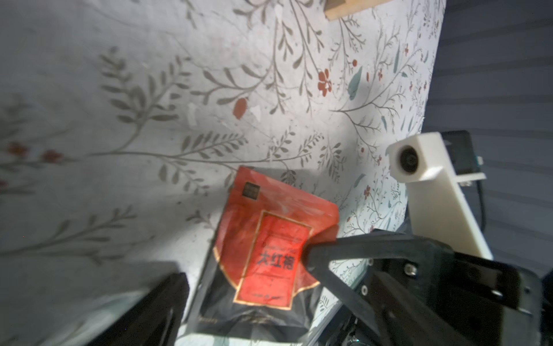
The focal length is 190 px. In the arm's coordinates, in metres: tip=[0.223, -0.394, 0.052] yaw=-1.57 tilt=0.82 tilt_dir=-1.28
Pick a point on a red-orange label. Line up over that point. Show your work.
Red-orange label: at (265, 287)
Going straight down, the gripper lands at: (241, 254)
Error right in the picture ≈ 0.012 m
Error up in the picture ≈ -0.026 m
Picture right, in the arm's axes = (cos(yaw), sin(yaw)) = (cos(-1.57), sin(-1.57)) = (0.001, -1.000)
Picture up, in the arm's axes = (-sin(yaw), cos(yaw)) = (1.000, 0.001)
Move = error right * picture right + error up * picture up = 0.012 * (0.001, -1.000) + (-0.026) * (1.000, 0.001) = (-0.026, -0.012) m
New position = tip + move = (0.223, -0.394) + (-0.026, -0.012) = (0.197, -0.406) m
Distance to move = sqrt((-0.026)^2 + (-0.012)^2) = 0.029 m
Already lined up (within 0.02 m)? 0.029 >= 0.02, so no
